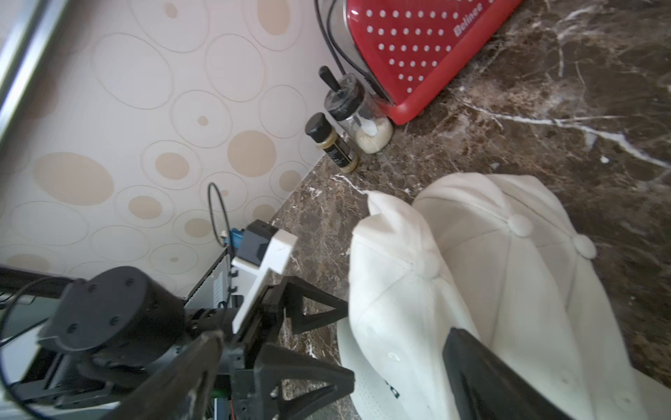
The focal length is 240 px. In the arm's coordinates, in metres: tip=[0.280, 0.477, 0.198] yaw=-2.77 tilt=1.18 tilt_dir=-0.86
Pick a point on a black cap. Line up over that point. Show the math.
Black cap: at (318, 127)
Where the gripper would land: (396, 353)
Offset right in the image: about -0.101 m
Offset up in the image: about 0.288 m
Image right, in the arm's axes = (cos(yaw), sin(yaw)) = (cos(-2.77), sin(-2.77)) = (-0.932, -0.363)
Image up, in the arm's axes = (-sin(yaw), cos(yaw)) = (0.363, -0.932)
Move = offset right * image right + offset up * image up = -0.101 * (-0.932, -0.363) + 0.288 * (0.363, -0.932) = (0.199, -0.232) m
Goal = tip + move = (0.280, 0.477) + (0.199, -0.232) = (0.479, 0.245) m
Length of the move = sqrt(0.199^2 + (-0.232)^2) = 0.306 m
Already lined up (within 0.02 m)? 0.306 >= 0.02, so no
